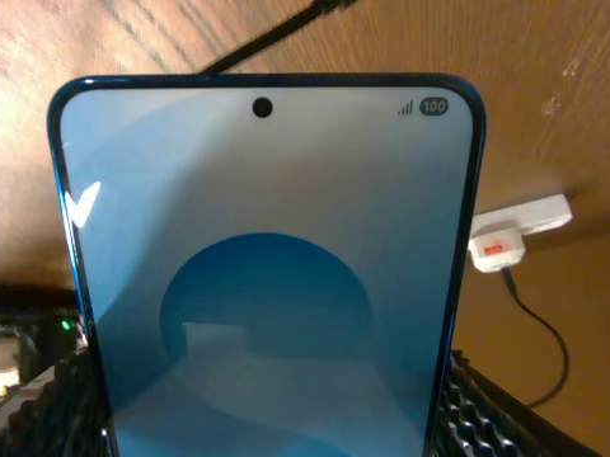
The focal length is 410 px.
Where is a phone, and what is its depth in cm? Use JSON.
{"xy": [267, 192], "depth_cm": 7.5}
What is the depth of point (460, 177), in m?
0.073
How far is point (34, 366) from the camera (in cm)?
44.8
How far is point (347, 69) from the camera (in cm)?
18.0
